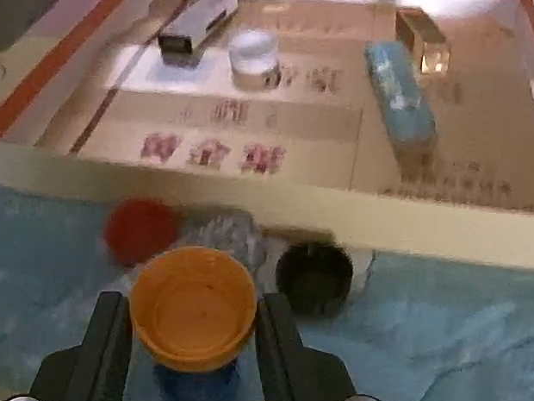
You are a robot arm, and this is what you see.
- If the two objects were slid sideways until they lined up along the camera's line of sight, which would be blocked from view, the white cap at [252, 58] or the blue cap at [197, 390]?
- The white cap.
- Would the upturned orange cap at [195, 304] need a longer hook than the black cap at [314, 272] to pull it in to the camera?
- No.
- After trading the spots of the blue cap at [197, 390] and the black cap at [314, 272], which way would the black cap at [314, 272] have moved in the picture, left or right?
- Left.
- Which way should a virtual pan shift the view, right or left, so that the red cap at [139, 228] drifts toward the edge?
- Right.
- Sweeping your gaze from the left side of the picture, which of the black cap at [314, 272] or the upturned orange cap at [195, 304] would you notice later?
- The black cap.
